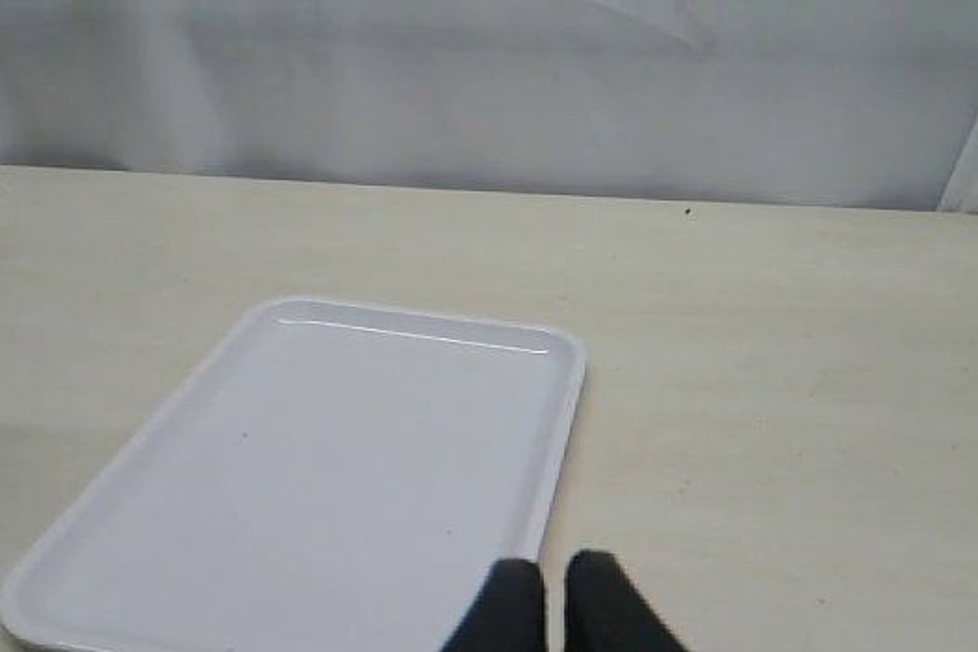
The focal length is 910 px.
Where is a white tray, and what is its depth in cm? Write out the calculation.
Position in the image: (294, 534)
Edges: (117, 458), (543, 532)
Apparent size = √((543 − 117)² + (532 − 458)²) = 432 px
Physical size ≈ 19.6 cm
Distance = focal length × physical size / apparent size = 910 × 19.6 / 432 = 41.3 cm
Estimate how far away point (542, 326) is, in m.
0.520
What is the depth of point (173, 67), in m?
0.666
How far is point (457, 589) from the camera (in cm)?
36.7
